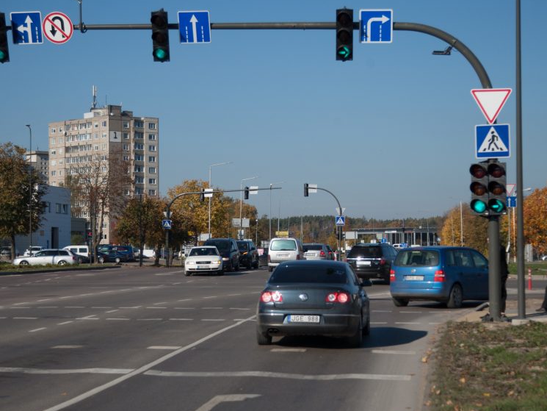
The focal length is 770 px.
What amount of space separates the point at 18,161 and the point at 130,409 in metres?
53.6

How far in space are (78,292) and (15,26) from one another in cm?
1368

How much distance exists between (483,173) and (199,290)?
16.1 meters

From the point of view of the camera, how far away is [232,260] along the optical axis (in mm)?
48765

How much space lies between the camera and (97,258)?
7086 cm

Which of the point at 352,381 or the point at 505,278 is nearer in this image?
the point at 352,381

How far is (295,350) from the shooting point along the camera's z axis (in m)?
12.9

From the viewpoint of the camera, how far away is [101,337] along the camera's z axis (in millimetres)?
14553

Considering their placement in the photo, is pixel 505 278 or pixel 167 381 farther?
pixel 505 278

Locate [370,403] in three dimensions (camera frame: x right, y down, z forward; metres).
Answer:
(1.08, 2.20, 8.58)

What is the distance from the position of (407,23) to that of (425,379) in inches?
317

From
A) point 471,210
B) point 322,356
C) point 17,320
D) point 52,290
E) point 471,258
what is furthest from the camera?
point 52,290

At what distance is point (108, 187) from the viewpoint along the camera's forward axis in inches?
2944

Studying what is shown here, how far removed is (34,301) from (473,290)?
1314 cm

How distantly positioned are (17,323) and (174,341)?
16.6 ft

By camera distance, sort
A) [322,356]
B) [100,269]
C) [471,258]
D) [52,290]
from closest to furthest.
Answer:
1. [322,356]
2. [471,258]
3. [52,290]
4. [100,269]

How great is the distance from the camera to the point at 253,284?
33.6m

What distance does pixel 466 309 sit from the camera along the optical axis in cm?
2084

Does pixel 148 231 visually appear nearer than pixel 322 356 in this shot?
No

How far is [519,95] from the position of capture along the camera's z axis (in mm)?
15718

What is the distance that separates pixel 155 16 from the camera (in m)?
15.7

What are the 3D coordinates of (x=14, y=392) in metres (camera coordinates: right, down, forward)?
(-3.12, 2.25, 9.18)

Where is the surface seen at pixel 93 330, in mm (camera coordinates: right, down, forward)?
(-3718, 2580, 15797)
